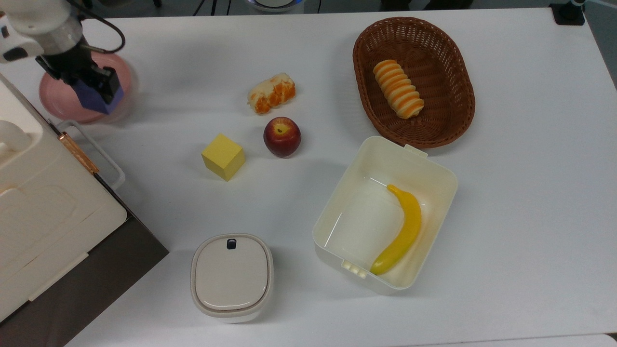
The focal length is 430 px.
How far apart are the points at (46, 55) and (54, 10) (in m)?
0.09
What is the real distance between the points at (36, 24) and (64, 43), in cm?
5.1
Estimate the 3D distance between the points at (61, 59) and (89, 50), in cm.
5.3
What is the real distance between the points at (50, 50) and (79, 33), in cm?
5.0
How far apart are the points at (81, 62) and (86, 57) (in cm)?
1.1
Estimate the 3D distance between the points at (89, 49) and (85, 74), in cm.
4.9
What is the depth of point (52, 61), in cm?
68.7
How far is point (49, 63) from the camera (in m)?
0.69
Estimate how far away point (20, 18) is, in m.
0.59
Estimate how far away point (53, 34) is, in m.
0.63
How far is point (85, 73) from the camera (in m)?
0.74
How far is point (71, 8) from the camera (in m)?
0.65
